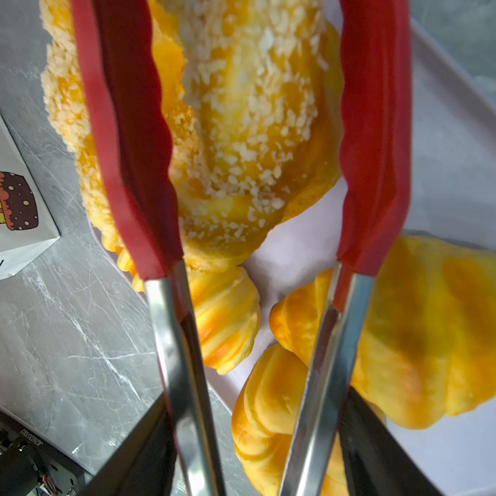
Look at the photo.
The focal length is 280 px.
What's the hand-relative offset to the croissant at (482, 324)?
3.1 inches right, then 0.7 inches up, then 0.6 inches forward
